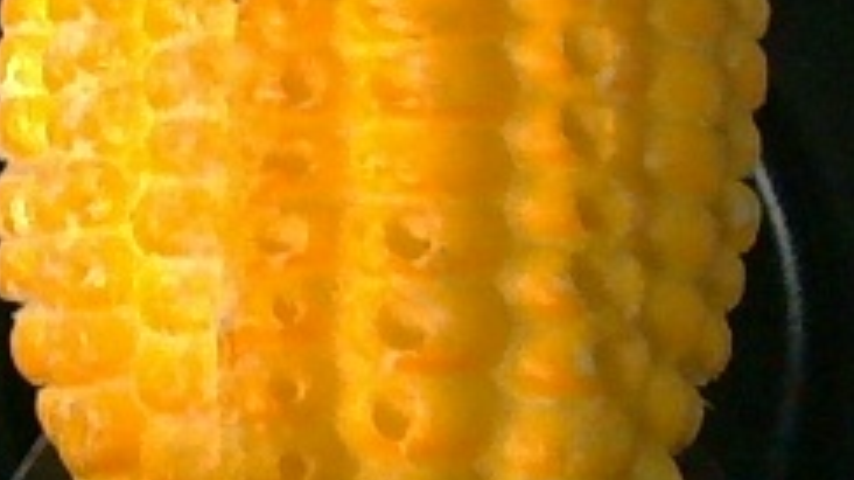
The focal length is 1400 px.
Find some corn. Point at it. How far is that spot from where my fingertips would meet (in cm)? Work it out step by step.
Where the fingertips would meet: at (334, 354), depth ≈ 10.0 cm
Corn: at (376, 75), depth ≈ 7.1 cm
Forward = object depth − fingertip depth = 7.1 − 10.0 = -2.9 cm
Right of the fingertips ≈ 0.0 cm
Down from the fingertips ≈ -2.1 cm
Distance = √(forward² + right² + down²) = √((-2.9)² + 0.0² + (-2.1)²) = 3.6 cm
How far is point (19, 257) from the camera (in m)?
0.080
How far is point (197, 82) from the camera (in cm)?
7.2
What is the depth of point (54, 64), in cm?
8.0
